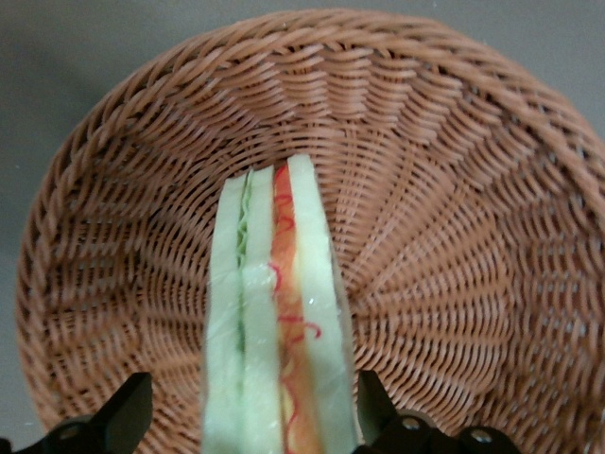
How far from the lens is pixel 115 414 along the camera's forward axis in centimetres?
11.2

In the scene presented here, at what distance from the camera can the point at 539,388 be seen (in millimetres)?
191

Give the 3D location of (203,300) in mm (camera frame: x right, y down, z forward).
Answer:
(-59, 40, 214)

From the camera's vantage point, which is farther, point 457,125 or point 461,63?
point 457,125

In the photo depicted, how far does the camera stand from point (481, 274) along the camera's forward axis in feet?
0.651

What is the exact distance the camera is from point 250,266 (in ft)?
0.469

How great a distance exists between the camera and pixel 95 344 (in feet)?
0.658

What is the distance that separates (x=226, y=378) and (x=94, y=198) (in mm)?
112

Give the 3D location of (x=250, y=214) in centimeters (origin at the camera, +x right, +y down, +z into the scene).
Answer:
(-2.4, -0.8, 16.0)

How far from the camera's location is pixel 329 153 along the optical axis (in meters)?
0.192

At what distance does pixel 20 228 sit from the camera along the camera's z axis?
22.3 centimetres

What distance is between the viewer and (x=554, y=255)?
174 millimetres

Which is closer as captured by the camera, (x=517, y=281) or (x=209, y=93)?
(x=209, y=93)

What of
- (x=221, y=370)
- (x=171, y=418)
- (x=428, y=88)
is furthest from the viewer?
(x=171, y=418)

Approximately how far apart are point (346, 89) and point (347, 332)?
0.354 feet

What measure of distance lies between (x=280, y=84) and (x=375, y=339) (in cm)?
14.6

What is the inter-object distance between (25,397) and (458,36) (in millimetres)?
325

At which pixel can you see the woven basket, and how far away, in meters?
(454, 189), 0.192 meters

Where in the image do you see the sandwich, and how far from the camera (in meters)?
(274, 312), 0.131 meters
